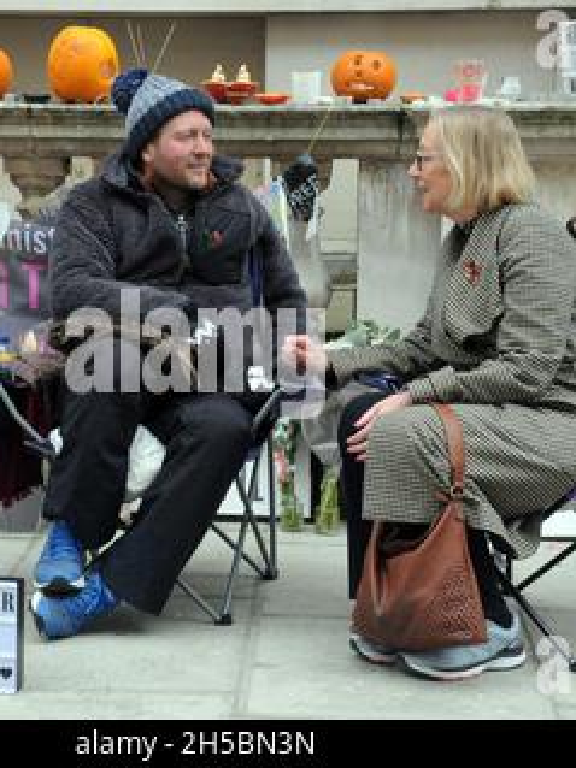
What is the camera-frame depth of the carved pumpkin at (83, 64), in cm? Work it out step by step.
Edge pixels: (81, 25), (81, 103)
Real span across the line of sight ≈ 29.1 cm
Span in pixels = 103 − 25 = 78 px
Focal length ≈ 1630 px
Distance = focal length × real span ÷ span in pixels = 1630 × 29.1 ÷ 78 = 608.1 cm
